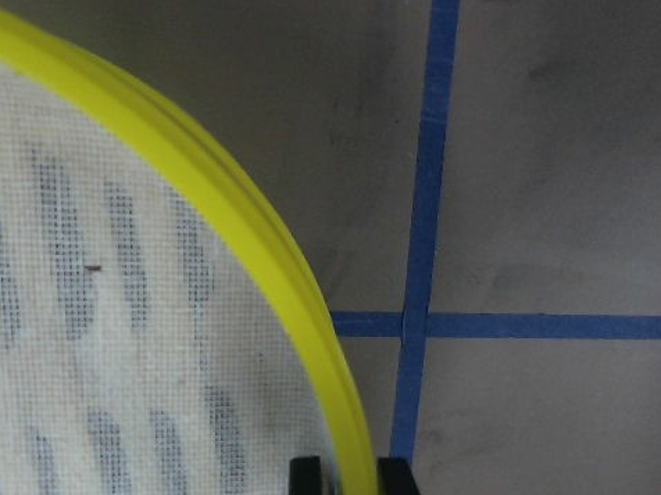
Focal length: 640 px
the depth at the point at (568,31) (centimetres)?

23.5

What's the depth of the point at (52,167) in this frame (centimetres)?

13.0

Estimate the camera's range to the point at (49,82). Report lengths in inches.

4.0

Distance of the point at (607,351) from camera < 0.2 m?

no

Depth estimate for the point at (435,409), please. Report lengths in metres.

0.256

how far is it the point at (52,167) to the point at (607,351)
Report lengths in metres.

0.225

